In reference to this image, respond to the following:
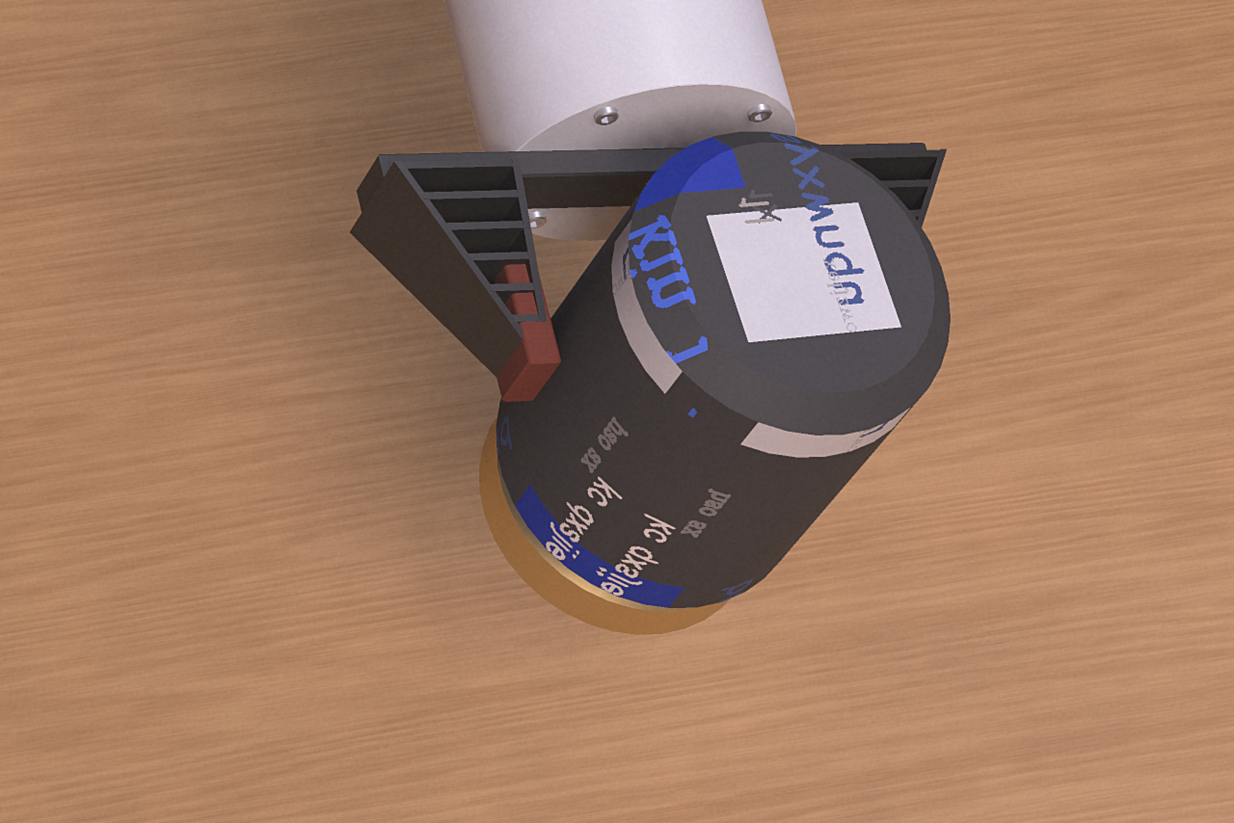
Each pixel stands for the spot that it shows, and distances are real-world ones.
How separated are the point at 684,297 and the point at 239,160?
331mm

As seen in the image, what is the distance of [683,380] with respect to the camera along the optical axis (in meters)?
0.968

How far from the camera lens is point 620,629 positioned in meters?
1.045

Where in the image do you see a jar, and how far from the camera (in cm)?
(714, 382), 96.5 cm

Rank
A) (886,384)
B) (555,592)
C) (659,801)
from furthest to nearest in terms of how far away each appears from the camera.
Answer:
(659,801) > (555,592) > (886,384)

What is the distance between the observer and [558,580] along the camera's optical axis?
3.399 ft

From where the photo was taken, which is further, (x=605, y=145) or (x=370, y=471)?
(x=370, y=471)

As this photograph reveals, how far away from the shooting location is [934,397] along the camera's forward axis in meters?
1.236

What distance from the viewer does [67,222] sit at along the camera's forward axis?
126.8 centimetres

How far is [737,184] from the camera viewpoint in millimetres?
984

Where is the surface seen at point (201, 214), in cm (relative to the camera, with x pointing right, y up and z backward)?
(-10.3, 4.9, -126.9)

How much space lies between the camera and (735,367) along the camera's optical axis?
3.165ft

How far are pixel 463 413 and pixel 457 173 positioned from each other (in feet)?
0.755

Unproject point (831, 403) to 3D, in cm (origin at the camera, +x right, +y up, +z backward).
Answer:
(4.1, 0.2, -96.9)

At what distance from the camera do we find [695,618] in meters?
1.049

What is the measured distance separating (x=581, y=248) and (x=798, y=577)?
0.108 metres

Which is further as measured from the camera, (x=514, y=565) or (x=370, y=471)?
(x=370, y=471)
